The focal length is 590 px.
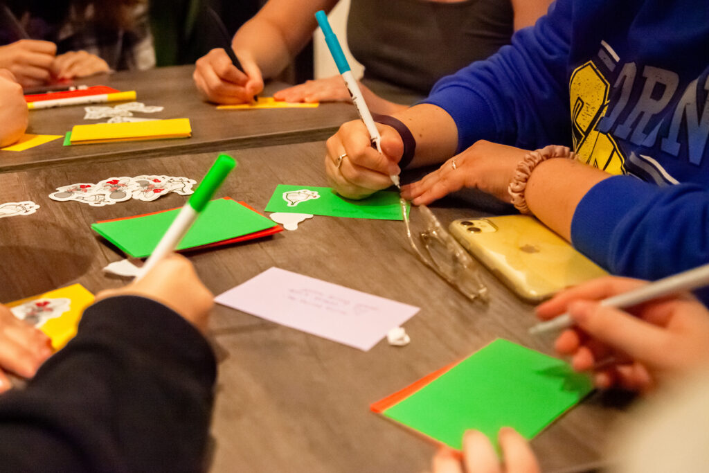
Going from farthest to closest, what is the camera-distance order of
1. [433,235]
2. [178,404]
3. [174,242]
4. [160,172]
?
[160,172]
[433,235]
[174,242]
[178,404]

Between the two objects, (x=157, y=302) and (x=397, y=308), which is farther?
(x=397, y=308)

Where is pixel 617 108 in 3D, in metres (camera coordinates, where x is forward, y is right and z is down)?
(0.78, 0.35, -0.17)

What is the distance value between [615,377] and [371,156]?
42 cm

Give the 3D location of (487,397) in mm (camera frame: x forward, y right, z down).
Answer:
(438, 99, 120)

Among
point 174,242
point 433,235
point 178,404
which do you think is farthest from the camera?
point 433,235

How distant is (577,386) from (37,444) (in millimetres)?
374

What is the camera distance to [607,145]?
800 mm

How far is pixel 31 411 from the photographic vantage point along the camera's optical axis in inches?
14.5

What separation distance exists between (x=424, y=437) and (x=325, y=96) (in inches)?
38.6

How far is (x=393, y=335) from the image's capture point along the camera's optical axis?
0.50m

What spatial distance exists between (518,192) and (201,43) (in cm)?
219

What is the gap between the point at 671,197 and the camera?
1.81ft

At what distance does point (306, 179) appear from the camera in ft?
2.83

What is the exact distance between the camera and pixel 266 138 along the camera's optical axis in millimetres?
1034

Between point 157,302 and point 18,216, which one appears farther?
point 18,216

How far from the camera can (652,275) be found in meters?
0.54

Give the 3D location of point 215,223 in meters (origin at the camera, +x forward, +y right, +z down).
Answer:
(0.69, -0.16, -0.02)

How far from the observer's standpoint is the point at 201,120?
3.72 feet

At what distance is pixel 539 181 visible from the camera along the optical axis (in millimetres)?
687

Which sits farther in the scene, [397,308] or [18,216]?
[18,216]

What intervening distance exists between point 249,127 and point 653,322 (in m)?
0.82

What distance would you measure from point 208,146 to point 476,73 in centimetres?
48
